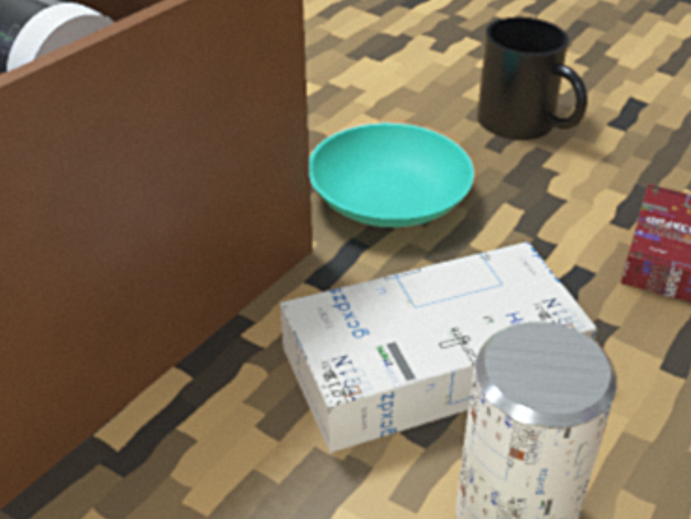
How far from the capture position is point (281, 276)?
0.633 metres

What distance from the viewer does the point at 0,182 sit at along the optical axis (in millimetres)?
412

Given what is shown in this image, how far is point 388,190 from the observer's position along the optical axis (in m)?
0.705

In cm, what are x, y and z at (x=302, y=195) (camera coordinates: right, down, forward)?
(-2.7, -4.3, 61.4)

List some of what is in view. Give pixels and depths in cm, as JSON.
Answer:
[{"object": "mug", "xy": [527, 79], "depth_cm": 72.9}, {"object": "box", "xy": [680, 246], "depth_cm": 61.4}]

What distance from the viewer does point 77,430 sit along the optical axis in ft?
1.704

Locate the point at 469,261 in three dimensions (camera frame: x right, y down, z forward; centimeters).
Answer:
(8.2, 0.1, 58.2)

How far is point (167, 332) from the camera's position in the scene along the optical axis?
0.551 metres

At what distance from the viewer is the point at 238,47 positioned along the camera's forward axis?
1.649ft

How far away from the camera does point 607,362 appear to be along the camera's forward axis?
15.86 inches

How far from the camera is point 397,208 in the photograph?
0.686m
